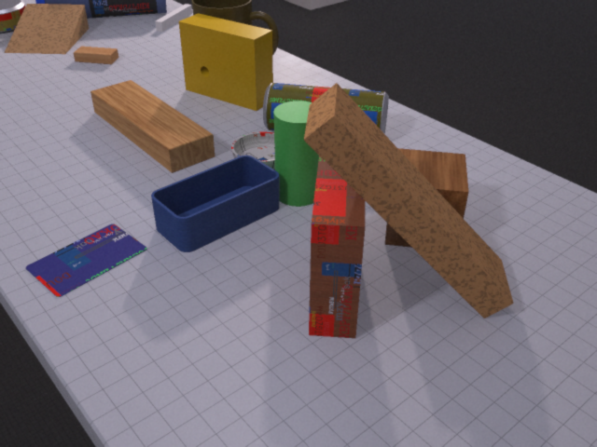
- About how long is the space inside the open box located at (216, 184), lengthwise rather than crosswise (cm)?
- 10.5cm
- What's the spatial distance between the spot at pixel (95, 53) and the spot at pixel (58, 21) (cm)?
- 13.1cm
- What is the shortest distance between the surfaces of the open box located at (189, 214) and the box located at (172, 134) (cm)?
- 6.6cm
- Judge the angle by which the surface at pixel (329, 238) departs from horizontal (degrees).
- 90°
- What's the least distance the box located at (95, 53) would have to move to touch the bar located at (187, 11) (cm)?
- 11.8cm
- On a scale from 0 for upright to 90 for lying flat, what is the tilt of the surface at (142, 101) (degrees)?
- 90°
